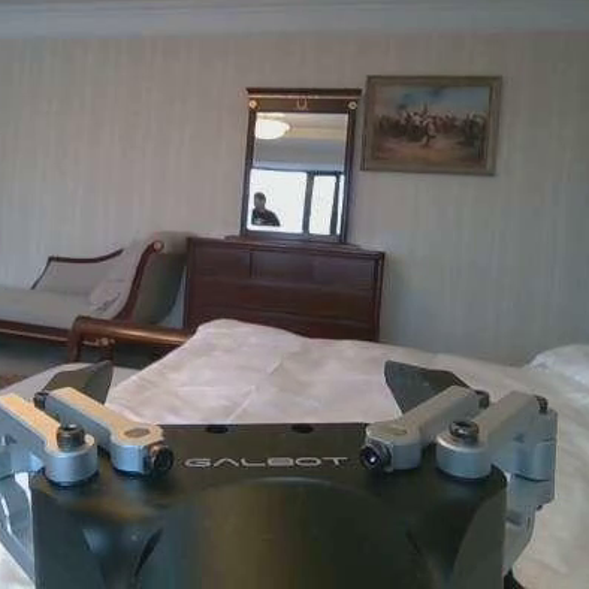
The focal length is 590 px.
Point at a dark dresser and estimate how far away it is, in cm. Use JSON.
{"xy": [305, 289], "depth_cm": 335.1}
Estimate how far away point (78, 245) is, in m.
4.206
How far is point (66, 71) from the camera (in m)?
4.233
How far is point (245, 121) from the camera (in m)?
3.908
